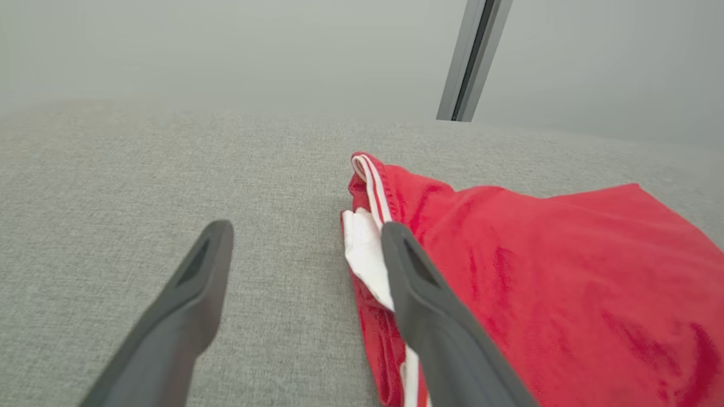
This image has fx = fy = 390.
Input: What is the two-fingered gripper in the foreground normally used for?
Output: It is normally used for grasping and holding objects.
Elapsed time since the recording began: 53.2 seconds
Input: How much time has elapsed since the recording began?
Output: The elapsed time since the recording began is 53.2 seconds.
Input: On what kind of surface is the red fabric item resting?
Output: A grey, textured surface
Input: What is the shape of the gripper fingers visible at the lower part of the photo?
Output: Long and tapered, with rounded tips
Input: So how far is the garment at [575, 306] from the spot at pixel [227, 366]?
Output: 0.161 m
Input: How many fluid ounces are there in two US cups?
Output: There are 16 US fluid ounces in two US cups.
Input: Work out how far the garment at [575, 306] is from the camera's viewpoint.
Output: 0.190 m
Input: Relative to the spot at pixel [227, 366], how far back does the spot at pixel [13, 33] sit?
Output: 0.440 m
